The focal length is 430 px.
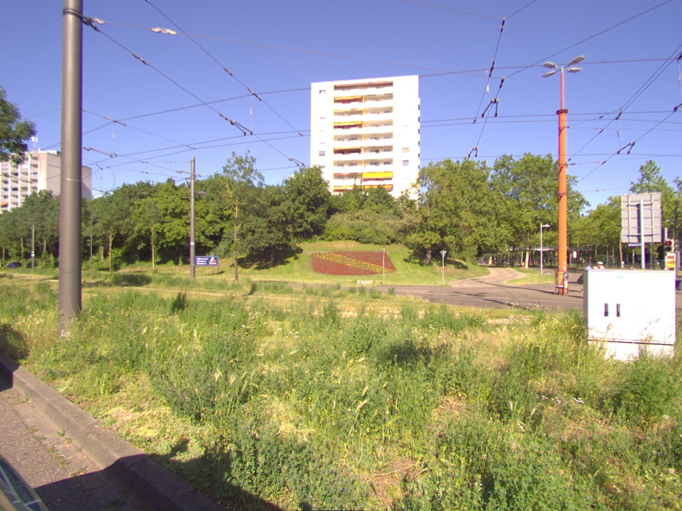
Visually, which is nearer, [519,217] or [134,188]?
[134,188]

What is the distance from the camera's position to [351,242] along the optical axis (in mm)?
54589

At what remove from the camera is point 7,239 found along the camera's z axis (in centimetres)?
6343

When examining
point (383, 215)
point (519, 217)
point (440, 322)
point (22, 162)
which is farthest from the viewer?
point (519, 217)

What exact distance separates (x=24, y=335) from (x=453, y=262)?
168 ft

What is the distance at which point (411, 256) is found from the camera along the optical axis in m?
50.7

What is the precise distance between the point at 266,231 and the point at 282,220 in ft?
6.33

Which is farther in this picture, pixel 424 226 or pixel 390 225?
pixel 390 225

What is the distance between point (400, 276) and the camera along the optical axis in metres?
43.2

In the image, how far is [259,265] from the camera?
1909 inches

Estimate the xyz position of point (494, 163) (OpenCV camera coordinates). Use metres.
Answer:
(27.46, -16.02, 76.41)

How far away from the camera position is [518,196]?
7105 cm

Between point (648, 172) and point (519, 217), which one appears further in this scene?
point (519, 217)

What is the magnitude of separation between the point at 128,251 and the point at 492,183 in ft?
206

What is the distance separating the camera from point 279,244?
43903 millimetres

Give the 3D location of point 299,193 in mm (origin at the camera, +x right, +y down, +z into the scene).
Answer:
(-5183, -7498, 52304)

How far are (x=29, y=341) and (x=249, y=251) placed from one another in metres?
47.0

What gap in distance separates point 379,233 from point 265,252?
1444 cm

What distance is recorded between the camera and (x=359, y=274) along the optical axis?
140ft

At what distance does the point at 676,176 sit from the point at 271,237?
145 ft

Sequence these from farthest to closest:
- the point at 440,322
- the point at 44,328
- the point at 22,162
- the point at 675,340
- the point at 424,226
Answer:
the point at 424,226 > the point at 22,162 > the point at 440,322 > the point at 44,328 > the point at 675,340

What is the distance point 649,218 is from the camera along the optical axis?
29242mm

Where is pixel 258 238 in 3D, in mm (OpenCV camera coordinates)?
(-8335, -1638, 42802)
